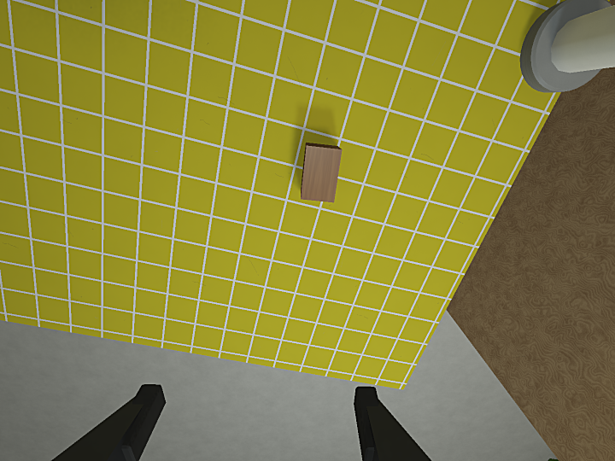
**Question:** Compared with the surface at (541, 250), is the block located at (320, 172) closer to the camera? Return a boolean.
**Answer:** true

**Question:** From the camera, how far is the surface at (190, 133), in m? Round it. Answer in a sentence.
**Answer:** The surface at (190, 133) lies at roughly 0.35 m from the camera.

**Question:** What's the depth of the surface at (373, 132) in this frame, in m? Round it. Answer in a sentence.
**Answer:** The distance from the camera to the surface at (373, 132) is 0.36 m.

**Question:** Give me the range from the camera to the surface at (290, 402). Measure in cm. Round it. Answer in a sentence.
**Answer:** The surface at (290, 402) appears at a camera distance of 141 cm.

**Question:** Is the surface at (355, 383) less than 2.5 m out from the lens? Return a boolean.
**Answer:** true

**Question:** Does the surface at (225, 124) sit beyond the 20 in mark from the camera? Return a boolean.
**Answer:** false

